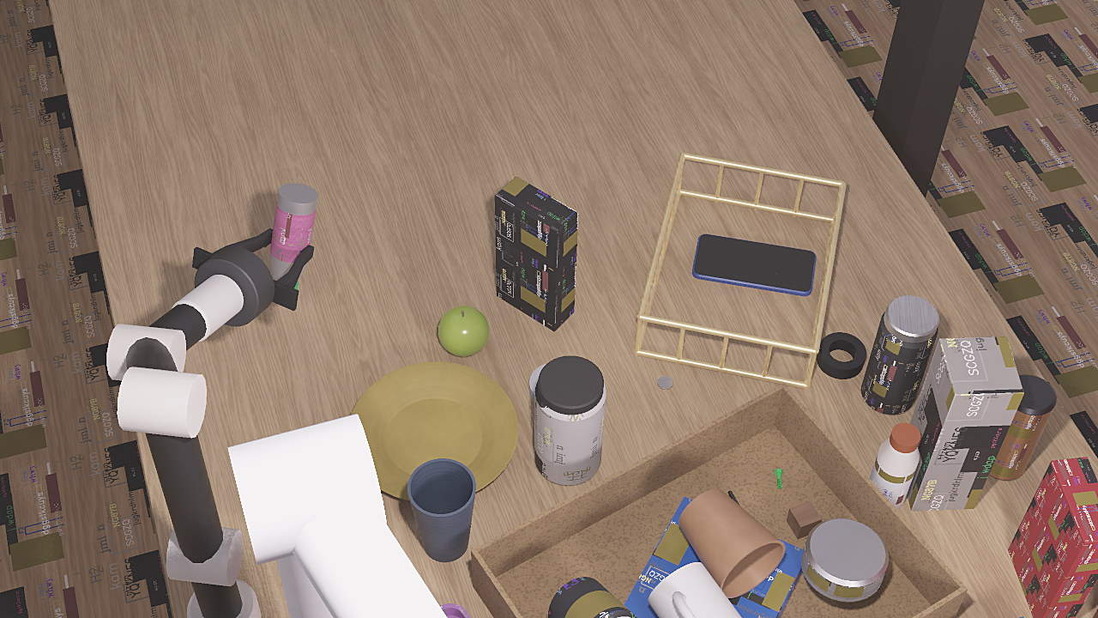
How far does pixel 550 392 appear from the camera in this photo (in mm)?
1588

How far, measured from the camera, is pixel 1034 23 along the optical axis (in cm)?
363.8

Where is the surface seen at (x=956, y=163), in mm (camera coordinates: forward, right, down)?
(3342, 889, -317)

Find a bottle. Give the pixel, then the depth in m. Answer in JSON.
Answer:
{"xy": [292, 227], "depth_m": 1.649}

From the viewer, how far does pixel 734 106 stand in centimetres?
207.6

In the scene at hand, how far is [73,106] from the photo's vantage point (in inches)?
80.98

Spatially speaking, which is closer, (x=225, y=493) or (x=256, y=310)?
(x=256, y=310)

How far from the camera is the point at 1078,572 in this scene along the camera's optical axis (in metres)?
1.501

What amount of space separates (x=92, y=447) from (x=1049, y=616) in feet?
6.119

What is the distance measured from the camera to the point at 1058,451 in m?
1.730

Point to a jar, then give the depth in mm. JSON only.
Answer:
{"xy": [569, 420], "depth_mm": 1590}

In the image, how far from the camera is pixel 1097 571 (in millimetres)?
1505

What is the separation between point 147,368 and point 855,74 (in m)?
2.523

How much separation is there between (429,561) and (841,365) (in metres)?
0.530

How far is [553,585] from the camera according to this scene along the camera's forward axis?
161.0cm

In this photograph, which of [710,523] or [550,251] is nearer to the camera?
[710,523]

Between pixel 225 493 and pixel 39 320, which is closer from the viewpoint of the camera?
pixel 225 493

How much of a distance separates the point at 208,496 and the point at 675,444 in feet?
1.670

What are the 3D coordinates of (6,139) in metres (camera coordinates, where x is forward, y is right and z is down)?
(3.346, -1.184, -0.370)
